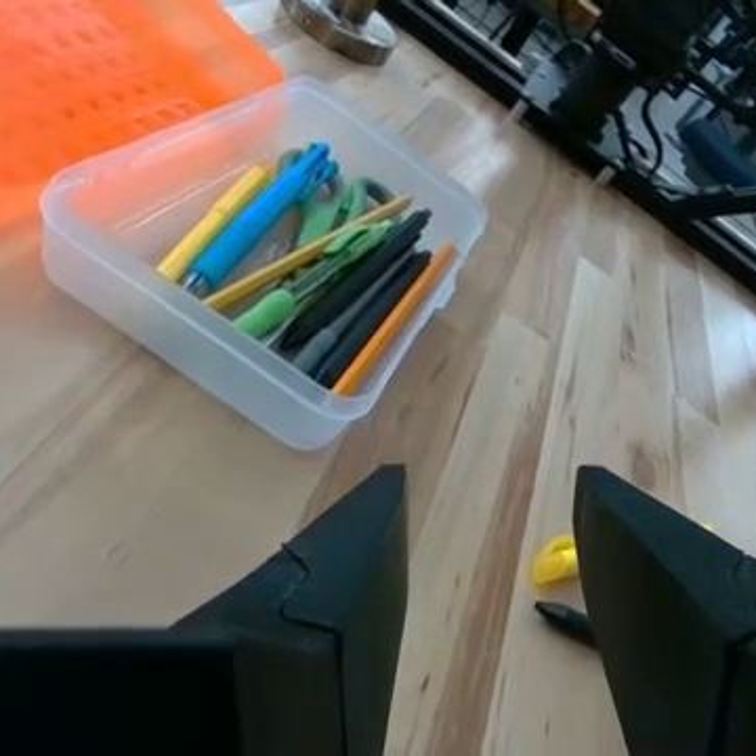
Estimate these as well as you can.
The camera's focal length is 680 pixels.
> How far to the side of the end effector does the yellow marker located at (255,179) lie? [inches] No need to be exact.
It's 4 inches to the left.
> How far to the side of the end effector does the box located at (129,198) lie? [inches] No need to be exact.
It's 5 inches to the left.
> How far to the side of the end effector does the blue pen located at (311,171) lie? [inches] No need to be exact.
It's 3 inches to the left.
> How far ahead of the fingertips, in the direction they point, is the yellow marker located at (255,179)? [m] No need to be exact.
0.25 meters.
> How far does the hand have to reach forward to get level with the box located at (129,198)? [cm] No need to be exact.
19 centimeters more.
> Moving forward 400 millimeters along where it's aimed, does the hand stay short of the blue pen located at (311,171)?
no
